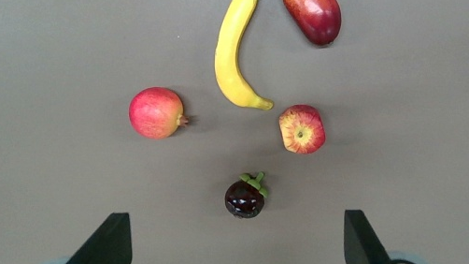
Prompt: Hey, is the curved yellow banana off to the left of your fingertips? Reply YES or NO.
Response: YES

Prompt: Is the gripper located left or right of the small round red apple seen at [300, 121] in the camera view?
Response: Left

Prompt: Would the gripper's fingertips stop short of the small round red apple on a forward move of 0.2 meters? Reply YES or NO.
Response: YES

